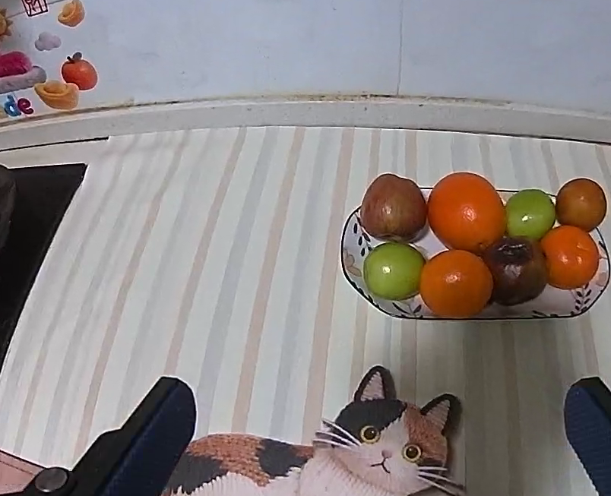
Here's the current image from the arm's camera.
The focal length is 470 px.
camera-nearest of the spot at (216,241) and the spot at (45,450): the spot at (45,450)
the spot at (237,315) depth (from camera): 0.450 meters
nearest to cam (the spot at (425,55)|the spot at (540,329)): the spot at (540,329)
